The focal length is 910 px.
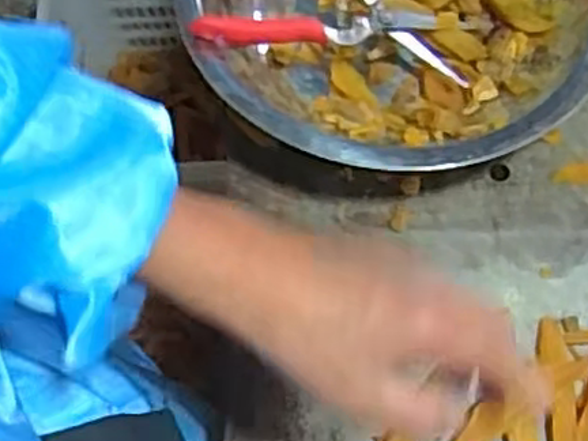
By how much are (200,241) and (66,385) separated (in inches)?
5.09

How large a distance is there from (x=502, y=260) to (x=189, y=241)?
0.28 m

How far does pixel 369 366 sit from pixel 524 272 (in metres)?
0.25

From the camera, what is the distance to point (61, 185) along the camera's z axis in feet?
1.10

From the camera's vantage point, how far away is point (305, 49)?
2.062 ft

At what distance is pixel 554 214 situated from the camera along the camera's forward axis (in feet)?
1.91

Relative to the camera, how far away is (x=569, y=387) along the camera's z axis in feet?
1.73

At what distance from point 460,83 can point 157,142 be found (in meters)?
0.31

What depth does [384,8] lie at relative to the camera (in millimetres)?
603

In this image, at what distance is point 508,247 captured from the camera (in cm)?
57.7

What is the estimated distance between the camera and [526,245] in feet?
1.89

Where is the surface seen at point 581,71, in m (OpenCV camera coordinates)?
(0.175, -0.090, 0.549)

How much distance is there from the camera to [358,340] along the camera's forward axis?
1.125 feet

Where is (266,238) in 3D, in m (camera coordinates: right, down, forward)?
(-0.011, 0.007, 0.365)

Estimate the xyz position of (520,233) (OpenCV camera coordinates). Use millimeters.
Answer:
(146, 8, 580)

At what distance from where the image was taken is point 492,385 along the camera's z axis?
0.39 metres
